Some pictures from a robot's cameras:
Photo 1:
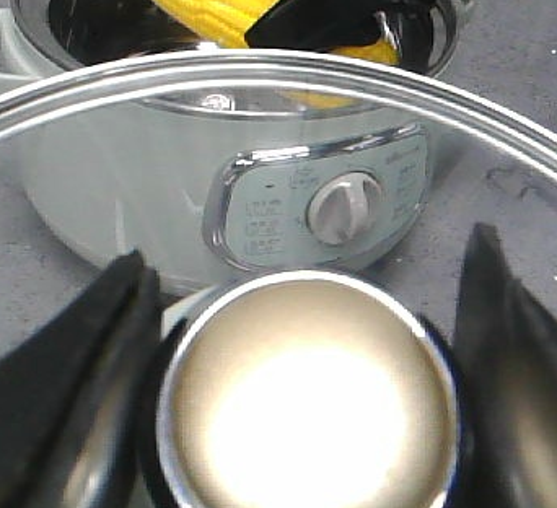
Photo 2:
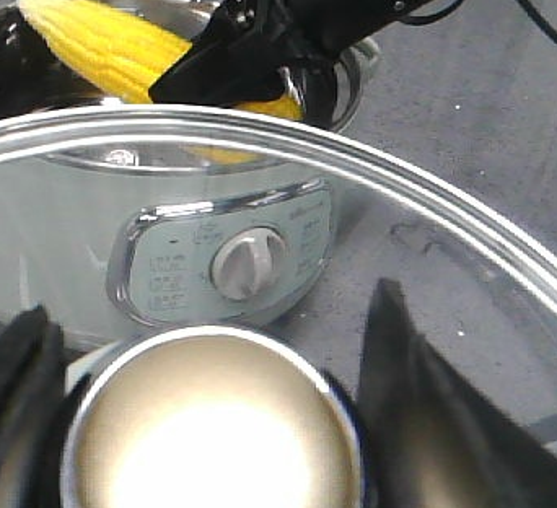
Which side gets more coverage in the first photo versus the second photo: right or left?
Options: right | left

left

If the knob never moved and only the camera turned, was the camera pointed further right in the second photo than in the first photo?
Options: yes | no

yes

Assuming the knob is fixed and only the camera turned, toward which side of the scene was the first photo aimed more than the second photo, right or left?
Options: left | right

left

